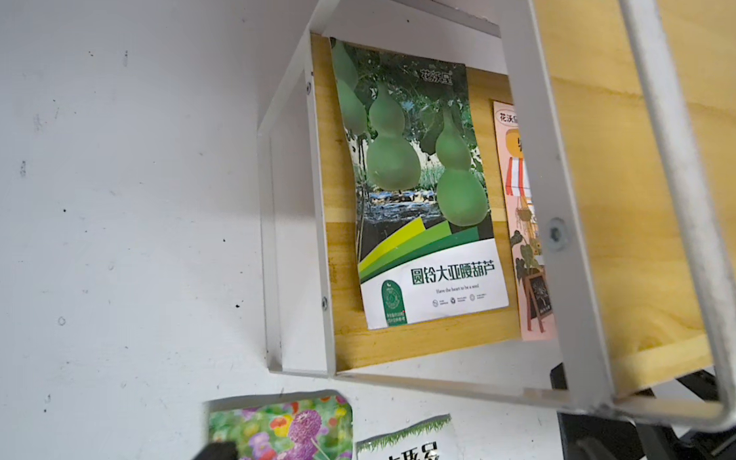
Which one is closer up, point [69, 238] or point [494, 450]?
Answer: point [69, 238]
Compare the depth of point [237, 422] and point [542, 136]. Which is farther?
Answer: point [237, 422]
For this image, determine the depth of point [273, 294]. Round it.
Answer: ~0.40 m
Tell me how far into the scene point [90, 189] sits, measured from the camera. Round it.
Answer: ~0.37 m
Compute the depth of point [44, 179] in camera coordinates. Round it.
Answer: ~0.35 m
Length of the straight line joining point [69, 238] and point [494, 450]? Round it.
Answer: ~0.43 m
